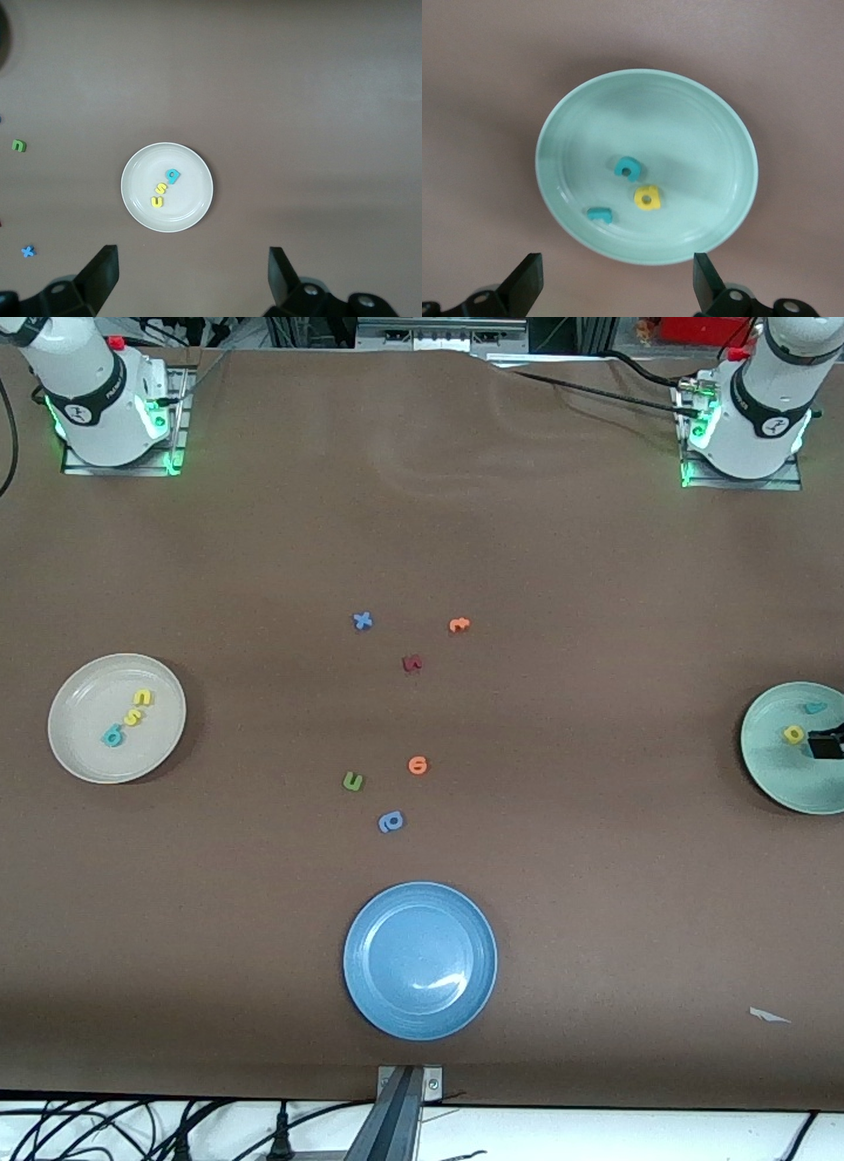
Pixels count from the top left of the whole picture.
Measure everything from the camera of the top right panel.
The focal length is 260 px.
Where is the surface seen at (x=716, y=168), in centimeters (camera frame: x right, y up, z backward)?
(7.4, -0.7, -23.5)

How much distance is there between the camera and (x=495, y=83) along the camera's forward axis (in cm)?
22.9

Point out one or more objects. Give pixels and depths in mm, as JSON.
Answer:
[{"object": "green plate", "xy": [713, 138], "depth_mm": 224}]

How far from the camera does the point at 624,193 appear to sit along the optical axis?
10.21 inches

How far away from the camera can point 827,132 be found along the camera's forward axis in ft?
0.708

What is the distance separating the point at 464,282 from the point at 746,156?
1.342ft

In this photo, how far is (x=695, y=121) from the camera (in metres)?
0.220

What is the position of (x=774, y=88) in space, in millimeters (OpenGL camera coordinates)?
(113, 59, -205)

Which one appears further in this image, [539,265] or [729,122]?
[729,122]

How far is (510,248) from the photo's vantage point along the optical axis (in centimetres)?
32.1

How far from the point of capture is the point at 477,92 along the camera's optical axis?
236 millimetres

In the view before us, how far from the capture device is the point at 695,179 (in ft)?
0.798

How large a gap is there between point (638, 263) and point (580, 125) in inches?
6.08

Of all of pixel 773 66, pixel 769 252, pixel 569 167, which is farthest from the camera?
pixel 769 252

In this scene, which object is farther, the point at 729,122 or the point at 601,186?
the point at 601,186

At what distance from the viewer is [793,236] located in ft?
0.871

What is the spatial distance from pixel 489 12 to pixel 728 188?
9.96 inches

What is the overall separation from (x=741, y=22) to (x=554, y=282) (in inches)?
14.14
